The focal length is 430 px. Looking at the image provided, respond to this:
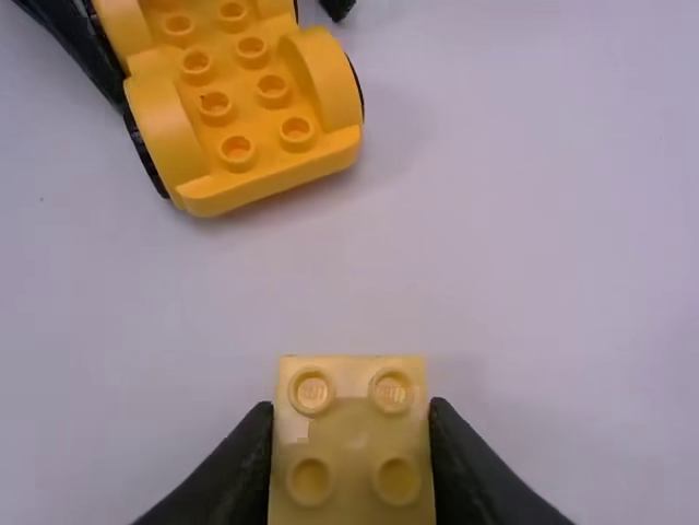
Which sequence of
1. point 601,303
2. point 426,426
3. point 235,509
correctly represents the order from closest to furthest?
point 235,509 < point 426,426 < point 601,303

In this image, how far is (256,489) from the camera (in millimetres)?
76

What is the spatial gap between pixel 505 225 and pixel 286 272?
6.7cm

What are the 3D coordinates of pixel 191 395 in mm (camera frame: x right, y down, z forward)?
(-40, 32, 106)

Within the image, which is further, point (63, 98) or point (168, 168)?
point (63, 98)

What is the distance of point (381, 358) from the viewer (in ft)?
0.303

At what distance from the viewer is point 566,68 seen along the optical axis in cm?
15.9

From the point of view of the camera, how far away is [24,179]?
0.127 meters

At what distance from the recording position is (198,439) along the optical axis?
4.02 inches

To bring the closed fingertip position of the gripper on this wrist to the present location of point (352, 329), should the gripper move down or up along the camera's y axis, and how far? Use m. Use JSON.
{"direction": "up", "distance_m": 0.018}

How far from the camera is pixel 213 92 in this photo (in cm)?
11.3

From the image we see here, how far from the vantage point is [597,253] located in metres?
0.129

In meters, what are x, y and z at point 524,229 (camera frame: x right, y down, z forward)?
(0.053, -0.012, 0.131)

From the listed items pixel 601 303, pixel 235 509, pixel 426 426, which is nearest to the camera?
pixel 235 509

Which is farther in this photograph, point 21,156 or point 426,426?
point 21,156

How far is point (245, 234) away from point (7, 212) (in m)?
0.069

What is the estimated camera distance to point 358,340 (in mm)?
114

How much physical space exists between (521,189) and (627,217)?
0.113 ft

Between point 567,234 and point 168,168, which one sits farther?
point 567,234

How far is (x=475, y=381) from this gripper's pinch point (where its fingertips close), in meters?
0.036

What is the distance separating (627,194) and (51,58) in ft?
0.654

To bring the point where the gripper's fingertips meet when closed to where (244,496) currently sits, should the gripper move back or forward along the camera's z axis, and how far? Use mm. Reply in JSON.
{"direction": "back", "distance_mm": 27}

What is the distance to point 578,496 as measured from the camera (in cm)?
10.2

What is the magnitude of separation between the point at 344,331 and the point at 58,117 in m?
0.116

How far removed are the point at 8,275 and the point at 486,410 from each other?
5.22 inches

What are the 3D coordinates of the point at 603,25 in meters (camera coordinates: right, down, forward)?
(0.101, -0.097, 0.170)

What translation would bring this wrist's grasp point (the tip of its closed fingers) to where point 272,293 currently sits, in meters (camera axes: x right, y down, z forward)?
(-0.022, -0.028, 0.023)
